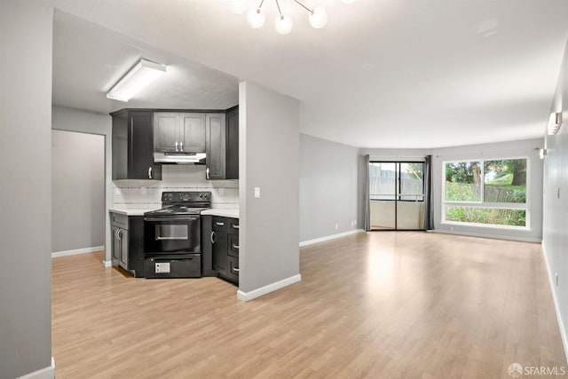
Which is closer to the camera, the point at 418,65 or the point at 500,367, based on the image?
the point at 500,367

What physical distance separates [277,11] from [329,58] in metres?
0.85

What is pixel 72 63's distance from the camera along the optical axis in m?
2.79

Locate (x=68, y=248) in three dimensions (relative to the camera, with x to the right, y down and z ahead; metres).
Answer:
(-4.05, 1.12, 5.26)

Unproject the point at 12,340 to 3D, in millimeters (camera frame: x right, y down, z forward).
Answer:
(-1641, 913, 1691)

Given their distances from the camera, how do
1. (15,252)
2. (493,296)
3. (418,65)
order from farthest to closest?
(493,296), (418,65), (15,252)

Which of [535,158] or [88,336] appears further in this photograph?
[535,158]

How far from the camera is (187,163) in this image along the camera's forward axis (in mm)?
4387

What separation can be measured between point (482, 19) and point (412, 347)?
254cm

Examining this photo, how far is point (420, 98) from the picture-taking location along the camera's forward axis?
3814 millimetres

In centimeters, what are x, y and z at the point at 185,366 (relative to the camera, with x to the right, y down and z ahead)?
(-70, 126, 200)

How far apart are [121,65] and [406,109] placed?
3.87 m

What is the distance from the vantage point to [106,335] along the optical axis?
7.91ft

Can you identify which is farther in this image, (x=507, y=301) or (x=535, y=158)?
(x=535, y=158)

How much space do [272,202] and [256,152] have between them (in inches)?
25.7

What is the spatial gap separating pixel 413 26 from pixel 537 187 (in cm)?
683

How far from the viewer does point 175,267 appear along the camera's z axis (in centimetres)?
391

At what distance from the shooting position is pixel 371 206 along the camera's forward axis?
884 cm

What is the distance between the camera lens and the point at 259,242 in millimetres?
3285

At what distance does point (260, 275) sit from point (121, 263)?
7.79ft

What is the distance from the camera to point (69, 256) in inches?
202

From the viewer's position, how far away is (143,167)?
14.2ft

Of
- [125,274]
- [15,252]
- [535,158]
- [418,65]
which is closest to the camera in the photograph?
[15,252]
